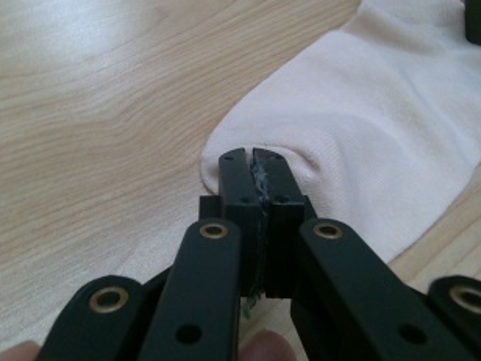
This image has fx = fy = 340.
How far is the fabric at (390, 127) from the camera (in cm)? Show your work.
Real size ≈ 8.5 cm
Edges: (307, 48), (459, 193)
Size in the image = √((459 - 307)² + (193 - 48)²) = 210 px
Depth = focal length × real size / size in the image = 340 × 8.5 / 210 = 13.8 cm
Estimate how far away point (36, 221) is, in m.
0.10
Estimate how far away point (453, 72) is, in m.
0.15
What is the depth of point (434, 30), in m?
0.16
